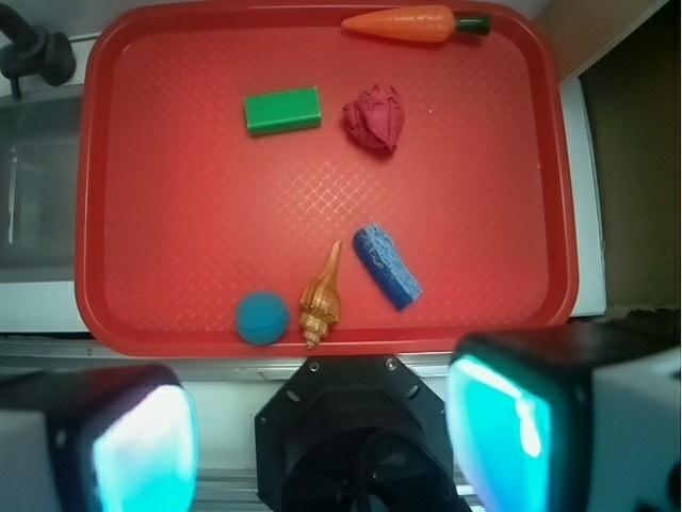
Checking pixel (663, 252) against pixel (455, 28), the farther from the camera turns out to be pixel (455, 28).
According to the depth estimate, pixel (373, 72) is thirty centimetres from the camera.
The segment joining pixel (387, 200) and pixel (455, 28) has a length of seventeen centimetres.
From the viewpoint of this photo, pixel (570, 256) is twenty-eight centimetres away.
